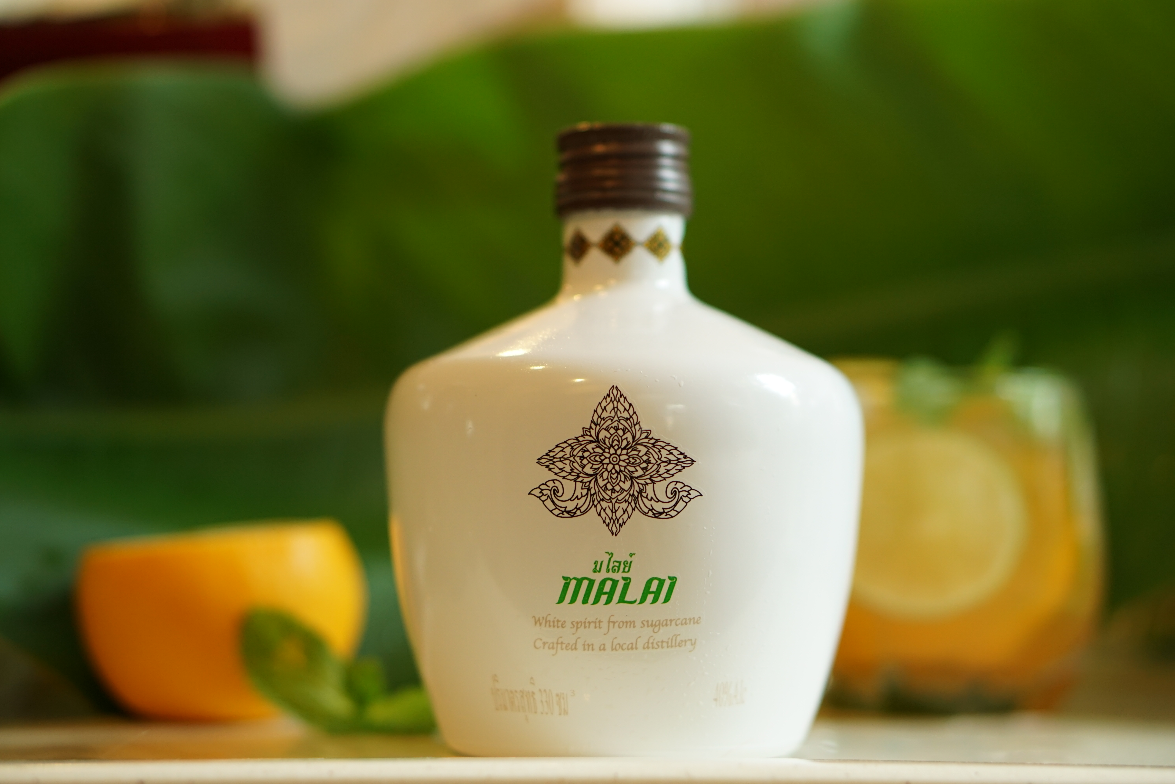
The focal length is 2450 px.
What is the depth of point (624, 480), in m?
0.454
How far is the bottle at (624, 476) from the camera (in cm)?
50.3
